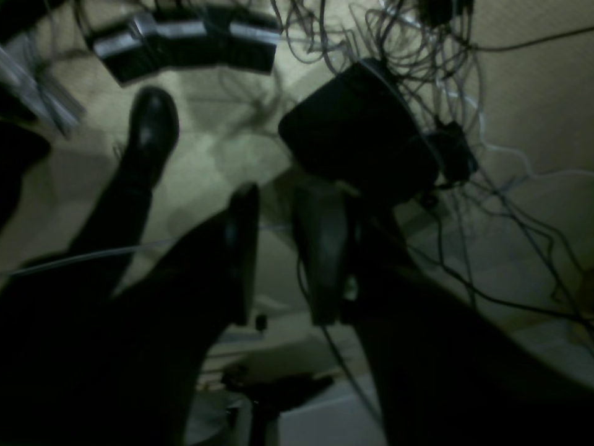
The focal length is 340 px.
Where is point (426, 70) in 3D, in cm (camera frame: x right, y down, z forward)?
(11.5, -13.6, 30.0)

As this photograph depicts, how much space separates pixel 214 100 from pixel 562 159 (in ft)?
1.260

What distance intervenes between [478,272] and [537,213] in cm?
12.1

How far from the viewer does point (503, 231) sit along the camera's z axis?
45.1cm

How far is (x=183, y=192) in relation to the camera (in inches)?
14.82

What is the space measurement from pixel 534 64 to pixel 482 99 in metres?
0.049

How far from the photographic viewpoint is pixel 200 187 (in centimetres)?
37.4

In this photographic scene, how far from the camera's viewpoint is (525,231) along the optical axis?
1.484 feet

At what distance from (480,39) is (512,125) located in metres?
0.104

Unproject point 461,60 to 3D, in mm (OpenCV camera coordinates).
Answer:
(145, -144, 299)

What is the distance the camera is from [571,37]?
0.292 meters

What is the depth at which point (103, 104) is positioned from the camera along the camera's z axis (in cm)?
31.0

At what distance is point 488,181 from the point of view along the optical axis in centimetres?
39.4

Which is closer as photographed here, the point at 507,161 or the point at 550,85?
the point at 550,85

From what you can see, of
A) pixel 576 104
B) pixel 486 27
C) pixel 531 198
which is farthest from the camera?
pixel 531 198

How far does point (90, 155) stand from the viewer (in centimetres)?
34.5

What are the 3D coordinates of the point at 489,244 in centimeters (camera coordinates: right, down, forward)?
(26.8, 3.1, 46.7)

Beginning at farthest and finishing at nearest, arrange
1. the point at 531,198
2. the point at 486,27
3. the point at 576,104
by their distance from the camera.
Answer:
the point at 531,198 > the point at 576,104 > the point at 486,27

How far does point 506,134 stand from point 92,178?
0.445m

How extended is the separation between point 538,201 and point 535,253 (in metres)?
0.104

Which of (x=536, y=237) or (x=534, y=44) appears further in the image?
(x=536, y=237)

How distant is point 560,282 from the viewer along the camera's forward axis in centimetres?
53.1

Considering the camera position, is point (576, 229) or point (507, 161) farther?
point (576, 229)
